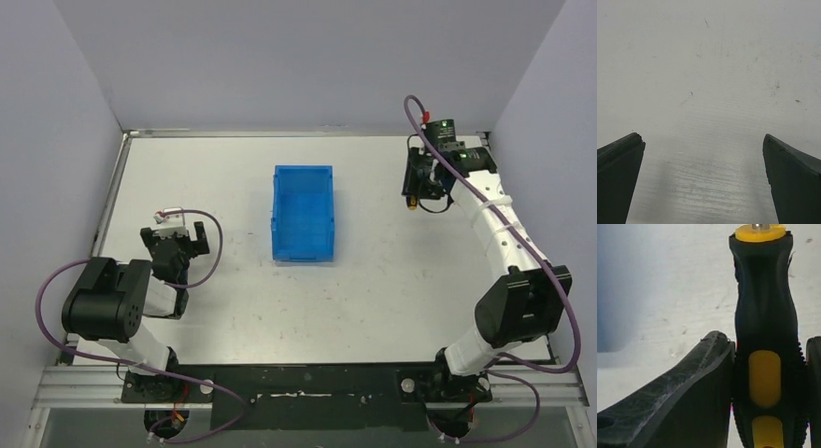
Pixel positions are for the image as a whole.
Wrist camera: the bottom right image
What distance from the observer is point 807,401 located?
0.132 meters

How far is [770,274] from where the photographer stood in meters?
0.113

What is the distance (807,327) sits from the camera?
34.0 centimetres

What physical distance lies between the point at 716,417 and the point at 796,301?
24.9 centimetres

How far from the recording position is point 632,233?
0.350 metres

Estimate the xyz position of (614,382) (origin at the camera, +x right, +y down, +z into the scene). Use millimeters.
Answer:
(-80, 40, 403)

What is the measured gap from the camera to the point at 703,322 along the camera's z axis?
361mm

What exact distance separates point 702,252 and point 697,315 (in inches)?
2.06

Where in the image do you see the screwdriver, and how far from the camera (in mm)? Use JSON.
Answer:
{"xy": [765, 297], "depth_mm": 116}

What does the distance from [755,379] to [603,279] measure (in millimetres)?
268

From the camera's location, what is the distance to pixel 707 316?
0.359 m

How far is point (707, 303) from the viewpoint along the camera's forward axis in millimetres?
355

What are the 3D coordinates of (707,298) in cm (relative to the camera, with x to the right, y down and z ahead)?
(0.0, -3.1, 35.3)

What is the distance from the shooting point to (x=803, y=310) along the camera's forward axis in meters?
0.337
